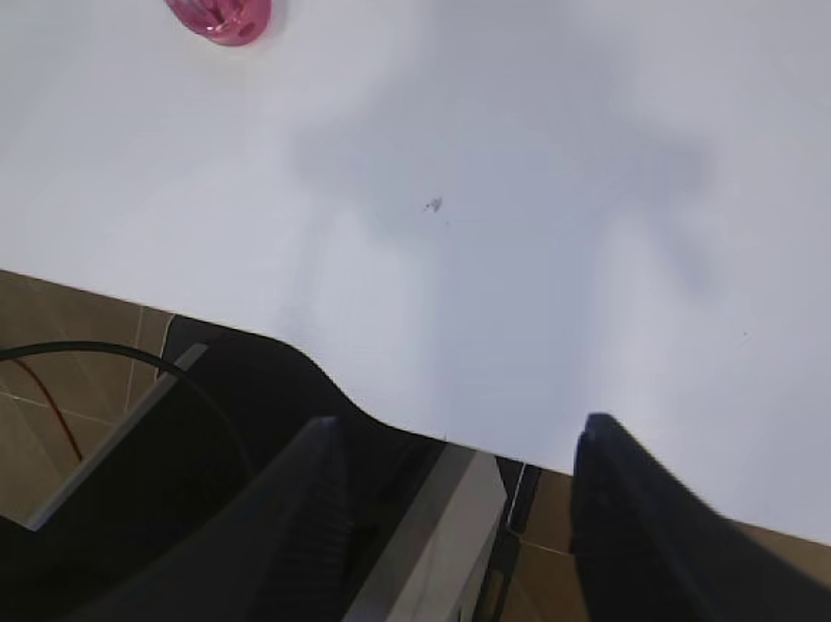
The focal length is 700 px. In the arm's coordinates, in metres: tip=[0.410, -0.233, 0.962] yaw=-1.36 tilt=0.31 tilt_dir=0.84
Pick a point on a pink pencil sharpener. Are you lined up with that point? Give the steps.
Pink pencil sharpener: pixel (223, 7)
Going straight down, the gripper lands at: (523, 275)
Error right in the picture ≈ -0.119 m
Error up in the picture ≈ 0.106 m
Picture right, in the arm's axes = (cos(yaw), sin(yaw)) = (cos(-1.36), sin(-1.36)) = (0.209, -0.978)
Picture up, in the arm's axes = (-sin(yaw), cos(yaw)) = (0.978, 0.209)
Move = error right * picture right + error up * picture up = -0.119 * (0.209, -0.978) + 0.106 * (0.978, 0.209) = (0.079, 0.139) m
New position = tip + move = (0.410, -0.233) + (0.079, 0.139) = (0.489, -0.094) m
Distance to move = sqrt(0.079^2 + 0.139^2) = 0.160 m
Lined up (within 0.02 m)? 0.160 >= 0.02, so no
